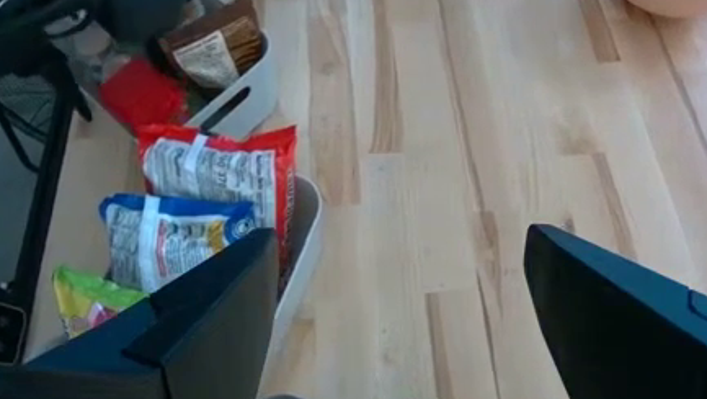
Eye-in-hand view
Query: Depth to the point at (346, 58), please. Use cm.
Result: 52.5 cm.
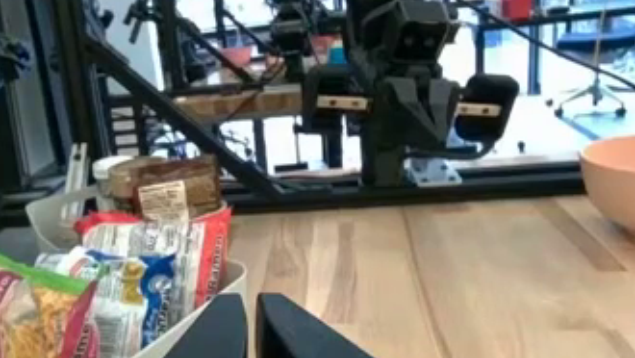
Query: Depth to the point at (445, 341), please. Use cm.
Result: 46.8 cm.
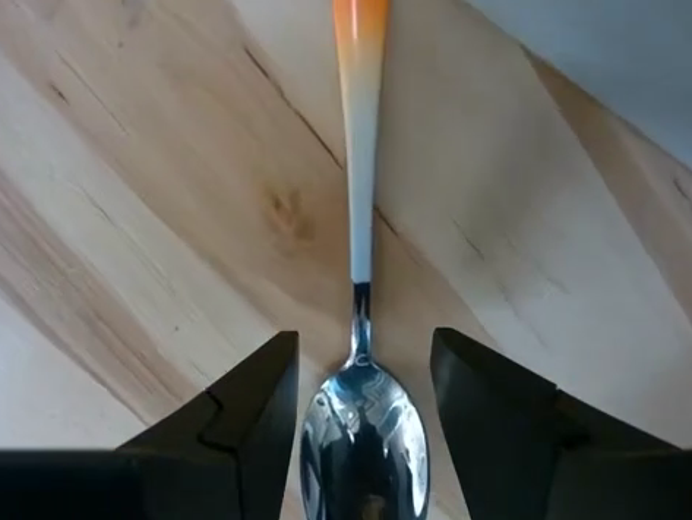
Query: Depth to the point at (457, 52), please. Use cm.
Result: 10.4 cm.
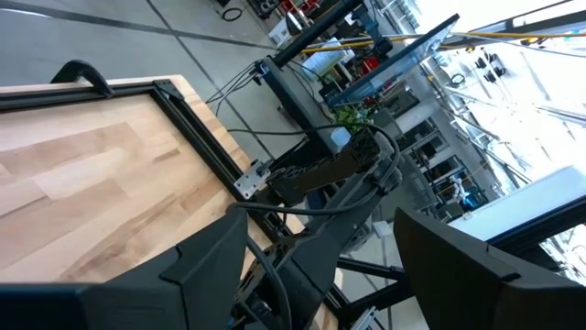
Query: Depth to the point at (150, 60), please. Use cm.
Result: 232.1 cm.
